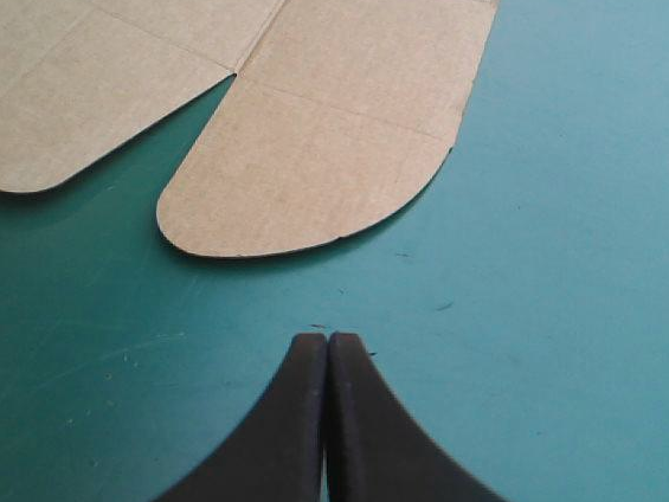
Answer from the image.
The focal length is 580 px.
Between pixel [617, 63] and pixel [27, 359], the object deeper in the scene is pixel [617, 63].
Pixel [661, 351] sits 0.202 meters from the camera.
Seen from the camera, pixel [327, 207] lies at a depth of 0.216 meters.
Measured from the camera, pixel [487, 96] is 0.259 meters away.
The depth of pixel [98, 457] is 0.165 meters.
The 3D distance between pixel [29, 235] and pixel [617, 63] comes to 0.266 meters.
